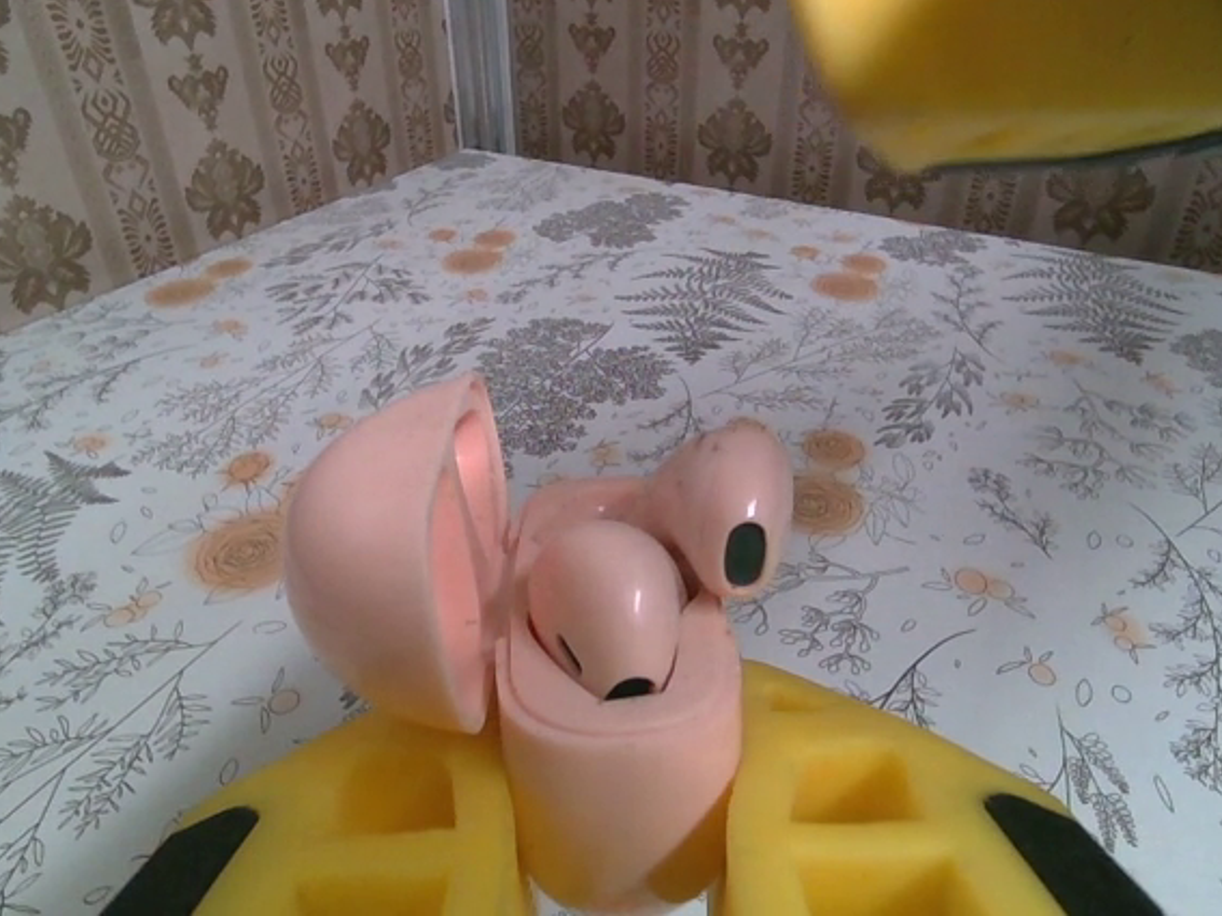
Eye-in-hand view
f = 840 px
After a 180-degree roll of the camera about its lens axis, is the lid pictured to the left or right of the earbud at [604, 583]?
right
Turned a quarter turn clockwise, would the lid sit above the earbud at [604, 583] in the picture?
yes
